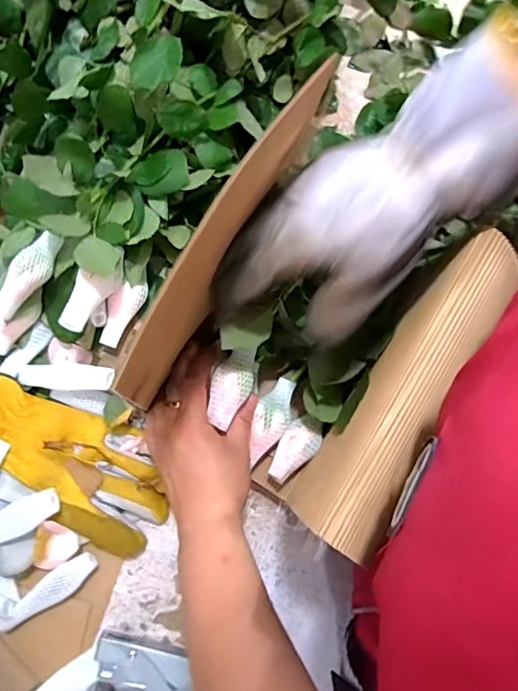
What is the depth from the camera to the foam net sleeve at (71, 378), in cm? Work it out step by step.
Edges: (17, 377), (114, 376)
Physical span across the view ≈ 8.9 cm
Span in pixels = √((114 − 17)² + (377 − 376)²) = 97 px
Focal length ≈ 480 px
Depth = focal length × physical span ÷ span in pixels = 480 × 8.9 ÷ 97 = 44.0 cm
